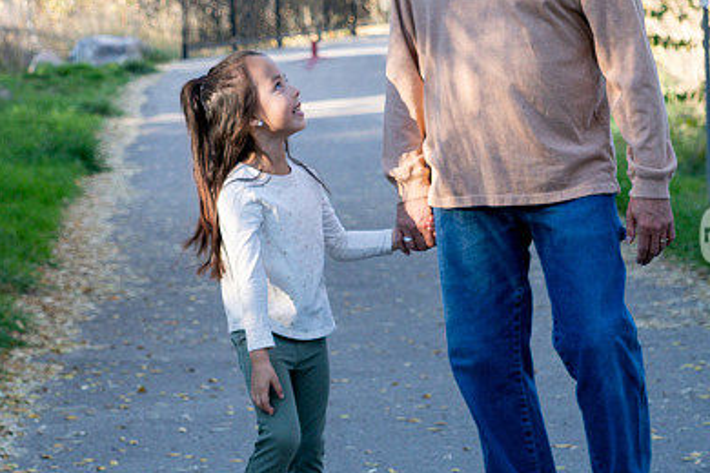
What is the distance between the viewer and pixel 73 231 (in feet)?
38.7

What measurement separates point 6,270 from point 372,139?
313 inches

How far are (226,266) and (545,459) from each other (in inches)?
39.5

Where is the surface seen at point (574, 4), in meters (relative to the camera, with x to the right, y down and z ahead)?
(0.55, -0.58, 4.14)

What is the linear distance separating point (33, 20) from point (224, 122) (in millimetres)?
25663

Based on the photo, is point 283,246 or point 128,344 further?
point 128,344

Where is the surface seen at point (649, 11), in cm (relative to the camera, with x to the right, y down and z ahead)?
(202, -155, 1130)

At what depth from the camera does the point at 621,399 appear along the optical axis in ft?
13.8

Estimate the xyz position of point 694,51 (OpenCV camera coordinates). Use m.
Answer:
(2.75, -1.49, 13.29)

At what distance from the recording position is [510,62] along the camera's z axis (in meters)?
4.18

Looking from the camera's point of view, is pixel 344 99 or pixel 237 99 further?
pixel 344 99

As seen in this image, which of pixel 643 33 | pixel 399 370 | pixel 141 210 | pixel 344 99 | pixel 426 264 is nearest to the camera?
pixel 643 33

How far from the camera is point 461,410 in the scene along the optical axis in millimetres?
6668

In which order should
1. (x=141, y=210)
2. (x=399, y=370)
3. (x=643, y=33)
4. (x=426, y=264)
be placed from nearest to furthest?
(x=643, y=33) → (x=399, y=370) → (x=426, y=264) → (x=141, y=210)

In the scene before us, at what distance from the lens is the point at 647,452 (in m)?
4.32

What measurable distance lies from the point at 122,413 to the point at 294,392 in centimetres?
250

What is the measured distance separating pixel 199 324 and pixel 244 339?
170 inches

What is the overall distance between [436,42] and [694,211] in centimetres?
660

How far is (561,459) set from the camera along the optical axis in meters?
5.84

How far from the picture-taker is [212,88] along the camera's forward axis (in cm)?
443

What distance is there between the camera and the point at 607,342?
13.7ft

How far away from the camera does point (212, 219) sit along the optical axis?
14.7ft
